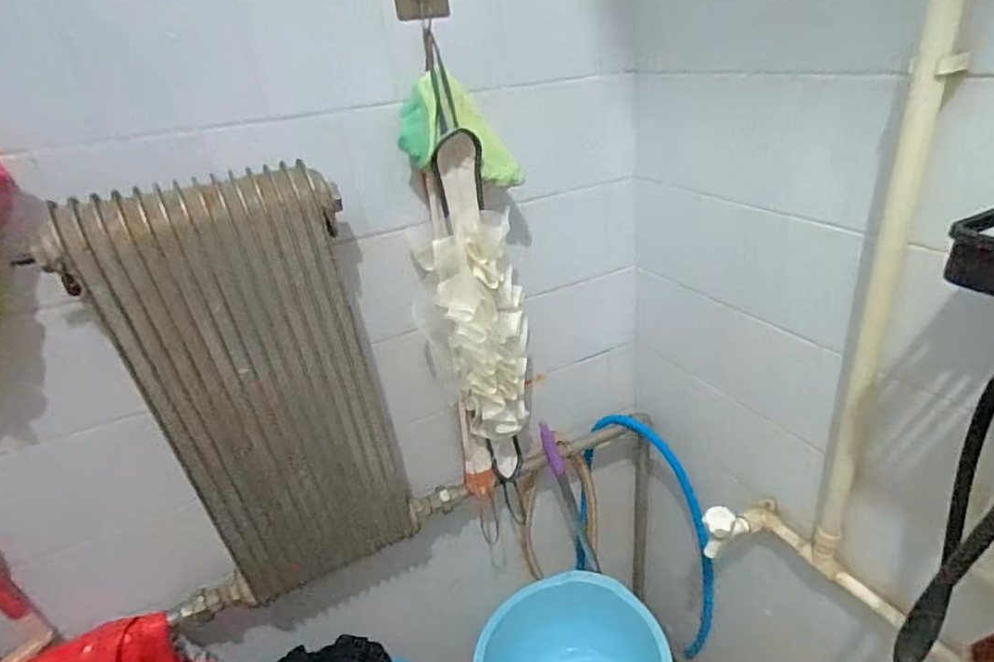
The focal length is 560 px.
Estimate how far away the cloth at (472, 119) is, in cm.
69.3
